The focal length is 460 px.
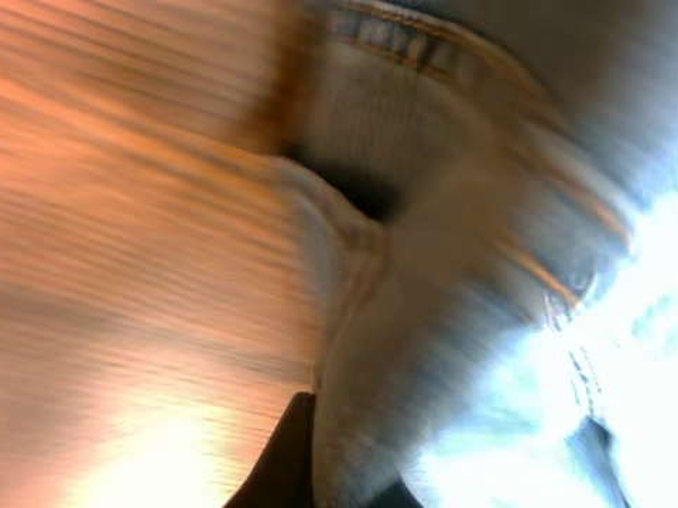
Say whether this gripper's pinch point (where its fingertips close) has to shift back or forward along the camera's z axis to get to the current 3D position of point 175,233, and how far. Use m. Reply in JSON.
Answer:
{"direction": "forward", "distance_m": 0.070}

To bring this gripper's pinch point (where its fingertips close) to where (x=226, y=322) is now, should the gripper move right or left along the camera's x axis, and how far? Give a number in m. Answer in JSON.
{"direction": "left", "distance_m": 0.041}

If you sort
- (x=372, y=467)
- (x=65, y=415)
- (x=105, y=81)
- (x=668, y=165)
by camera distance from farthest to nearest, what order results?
(x=668, y=165)
(x=65, y=415)
(x=105, y=81)
(x=372, y=467)

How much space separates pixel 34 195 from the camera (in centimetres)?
14.9

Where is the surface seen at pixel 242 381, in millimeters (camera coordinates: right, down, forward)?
(-40, 53, 187)

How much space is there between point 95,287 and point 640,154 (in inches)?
9.55

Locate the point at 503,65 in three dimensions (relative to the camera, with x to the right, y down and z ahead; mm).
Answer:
(67, -77, 189)

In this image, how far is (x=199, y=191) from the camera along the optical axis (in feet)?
0.539

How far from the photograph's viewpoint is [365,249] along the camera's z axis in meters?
0.186

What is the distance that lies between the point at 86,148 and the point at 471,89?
0.147 metres

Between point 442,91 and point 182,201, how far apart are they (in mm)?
111

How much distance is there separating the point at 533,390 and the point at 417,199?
0.388ft

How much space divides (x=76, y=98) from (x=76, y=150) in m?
0.017

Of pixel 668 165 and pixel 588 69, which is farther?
pixel 668 165

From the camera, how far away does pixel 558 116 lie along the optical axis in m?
0.200

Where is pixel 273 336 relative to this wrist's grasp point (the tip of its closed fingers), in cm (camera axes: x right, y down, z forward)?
(-2.3, 0.0, 9.1)

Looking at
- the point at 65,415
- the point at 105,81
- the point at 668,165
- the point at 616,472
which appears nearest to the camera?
the point at 105,81

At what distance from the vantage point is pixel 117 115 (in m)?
0.151

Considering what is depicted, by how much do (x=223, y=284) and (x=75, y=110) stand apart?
77mm

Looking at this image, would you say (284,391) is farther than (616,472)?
No

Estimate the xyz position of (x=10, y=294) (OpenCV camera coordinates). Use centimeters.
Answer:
(-11.3, 1.4, 15.4)

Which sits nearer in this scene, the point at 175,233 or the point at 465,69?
the point at 175,233

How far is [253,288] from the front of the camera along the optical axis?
179mm

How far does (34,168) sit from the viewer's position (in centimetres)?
14.7

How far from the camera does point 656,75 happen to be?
0.207 meters

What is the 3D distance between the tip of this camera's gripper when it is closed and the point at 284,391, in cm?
10.4

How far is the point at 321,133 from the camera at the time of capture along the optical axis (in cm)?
17.9
